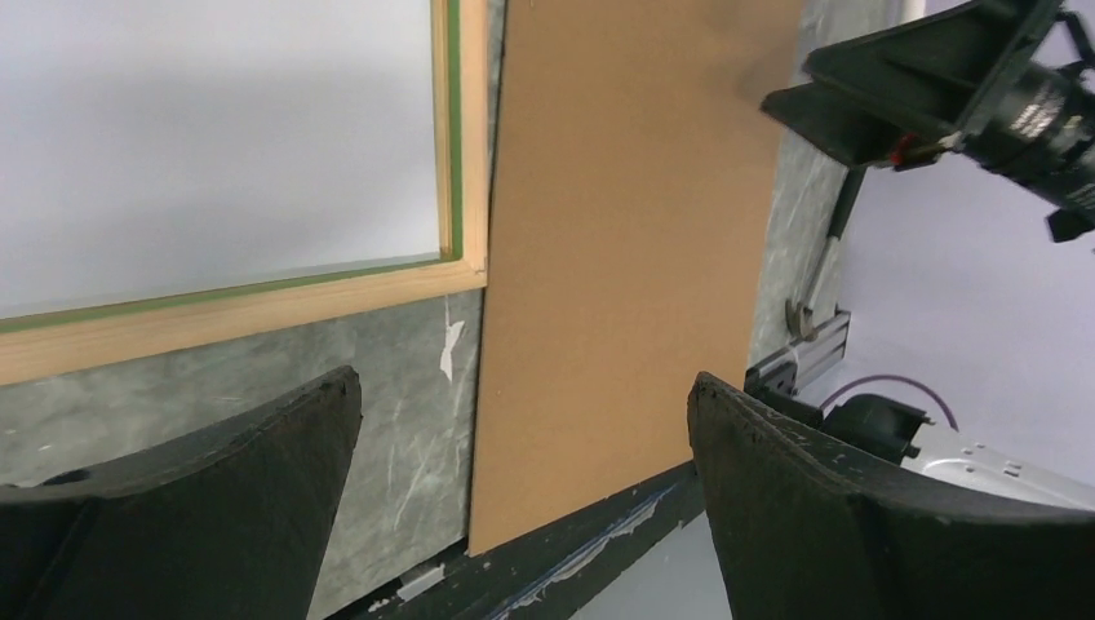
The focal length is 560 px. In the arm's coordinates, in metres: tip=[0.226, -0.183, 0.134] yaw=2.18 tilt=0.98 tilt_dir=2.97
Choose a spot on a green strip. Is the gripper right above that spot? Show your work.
Green strip: pixel (66, 317)
Going straight down, the gripper lands at: (339, 308)
Gap right in the picture: about -0.082 m
Gap up in the picture: about 0.010 m
Picture right, in the arm's axes = (cos(yaw), sin(yaw)) = (cos(2.18), sin(2.18)) = (-0.572, 0.820)
Picture up, in the arm's axes = (-sin(yaw), cos(yaw)) = (-0.820, -0.572)
Move = gap right * picture right + gap up * picture up = -0.082 * (-0.572, 0.820) + 0.010 * (-0.820, -0.572) = (0.039, -0.073) m
Goal = tip + move = (0.226, -0.183) + (0.039, -0.073) = (0.265, -0.256) m
Length of the move = sqrt(0.039^2 + (-0.073)^2) = 0.083 m
Lined up (within 0.02 m)? 0.083 >= 0.02, so no
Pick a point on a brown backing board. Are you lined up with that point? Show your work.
Brown backing board: pixel (641, 141)
Going straight down, the gripper lands at: (339, 308)
Gap right in the picture: about 0.212 m
Gap up in the picture: about 0.072 m
Picture right, in the arm's axes = (cos(yaw), sin(yaw)) = (cos(2.18), sin(2.18)) = (-0.572, 0.820)
Picture up, in the arm's axes = (-sin(yaw), cos(yaw)) = (-0.820, -0.572)
Move = gap right * picture right + gap up * picture up = 0.212 * (-0.572, 0.820) + 0.072 * (-0.820, -0.572) = (-0.180, 0.133) m
Goal = tip + move = (0.226, -0.183) + (-0.180, 0.133) = (0.046, -0.050) m
Length of the move = sqrt((-0.180)^2 + 0.133^2) = 0.224 m
Lined up (within 0.02 m)? 0.224 >= 0.02, so no
